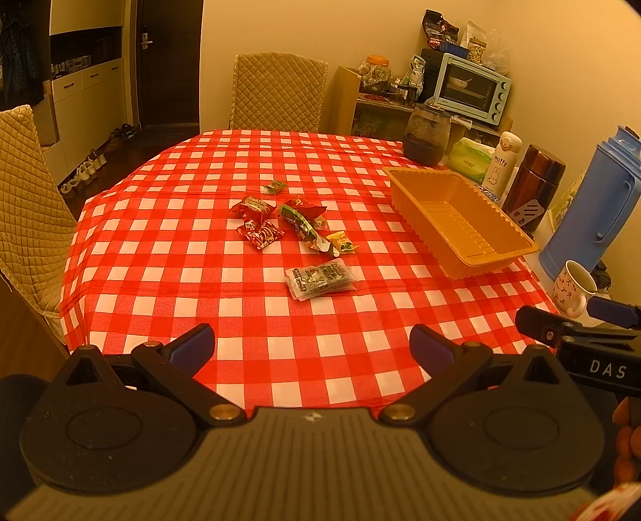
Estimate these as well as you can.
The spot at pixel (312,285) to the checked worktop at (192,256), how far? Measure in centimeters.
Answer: 17.6
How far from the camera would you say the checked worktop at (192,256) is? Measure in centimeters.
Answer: 39.8
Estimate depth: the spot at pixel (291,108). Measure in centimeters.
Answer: 128.3
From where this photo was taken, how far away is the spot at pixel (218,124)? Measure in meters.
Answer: 1.492
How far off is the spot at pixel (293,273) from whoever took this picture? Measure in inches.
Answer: 14.6
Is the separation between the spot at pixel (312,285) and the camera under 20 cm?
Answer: No
